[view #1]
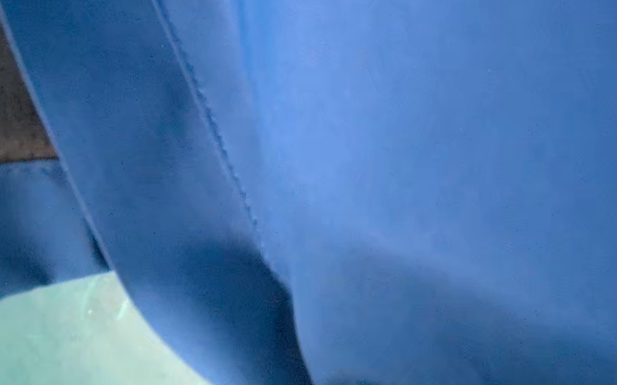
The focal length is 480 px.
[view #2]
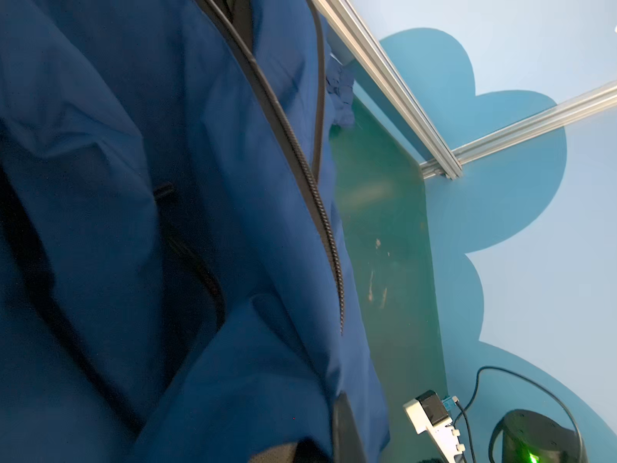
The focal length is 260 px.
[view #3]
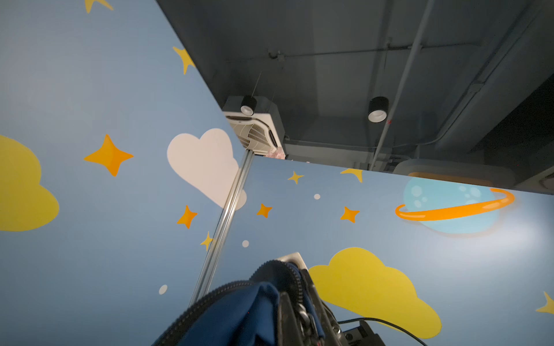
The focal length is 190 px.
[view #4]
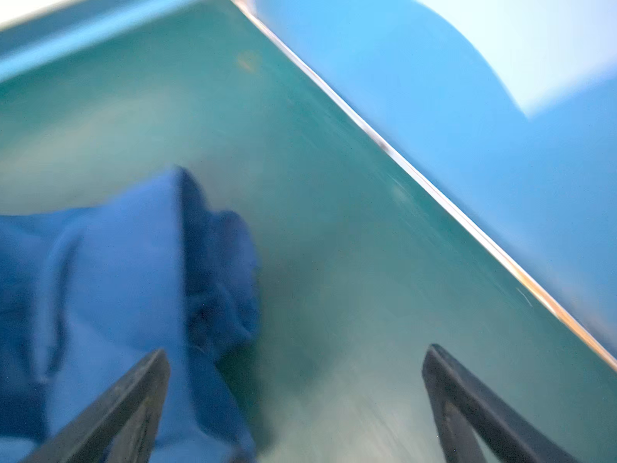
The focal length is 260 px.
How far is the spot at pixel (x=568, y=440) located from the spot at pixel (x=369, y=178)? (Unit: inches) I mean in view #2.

16.8

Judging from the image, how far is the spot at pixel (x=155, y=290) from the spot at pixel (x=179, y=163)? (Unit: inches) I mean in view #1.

0.9

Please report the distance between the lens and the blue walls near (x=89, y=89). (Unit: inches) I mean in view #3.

12.5

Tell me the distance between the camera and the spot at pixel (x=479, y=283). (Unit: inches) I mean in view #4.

9.6

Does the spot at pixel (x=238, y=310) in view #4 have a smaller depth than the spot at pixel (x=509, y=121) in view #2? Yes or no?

yes

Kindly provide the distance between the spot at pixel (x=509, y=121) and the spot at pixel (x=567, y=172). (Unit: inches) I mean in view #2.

6.6

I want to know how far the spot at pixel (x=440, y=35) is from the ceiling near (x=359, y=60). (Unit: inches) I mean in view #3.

26.7

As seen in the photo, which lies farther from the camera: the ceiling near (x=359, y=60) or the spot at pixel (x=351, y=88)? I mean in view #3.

spot at pixel (x=351, y=88)

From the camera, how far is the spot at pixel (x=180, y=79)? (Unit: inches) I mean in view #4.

12.9

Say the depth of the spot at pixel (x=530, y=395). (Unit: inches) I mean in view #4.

8.4

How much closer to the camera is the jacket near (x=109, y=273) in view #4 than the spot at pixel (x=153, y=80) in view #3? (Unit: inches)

10.5

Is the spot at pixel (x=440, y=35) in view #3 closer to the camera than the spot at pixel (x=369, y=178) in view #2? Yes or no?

no

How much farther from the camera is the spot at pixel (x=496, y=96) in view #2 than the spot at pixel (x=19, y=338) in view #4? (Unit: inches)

16.9

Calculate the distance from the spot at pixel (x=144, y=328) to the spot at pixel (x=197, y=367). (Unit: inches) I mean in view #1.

1.3

